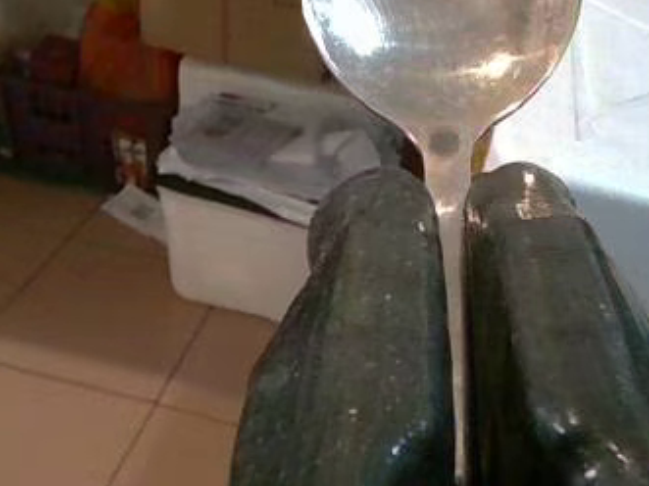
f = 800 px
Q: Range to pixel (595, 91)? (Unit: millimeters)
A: The depth is 304 mm.
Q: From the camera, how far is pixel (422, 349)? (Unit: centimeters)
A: That's 6.2 cm.
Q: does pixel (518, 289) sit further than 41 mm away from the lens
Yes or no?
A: yes
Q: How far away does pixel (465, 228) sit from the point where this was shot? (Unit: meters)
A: It's about 0.098 m away.
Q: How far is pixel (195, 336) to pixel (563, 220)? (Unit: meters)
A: 1.161 m or so.
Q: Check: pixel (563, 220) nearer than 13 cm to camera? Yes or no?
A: yes
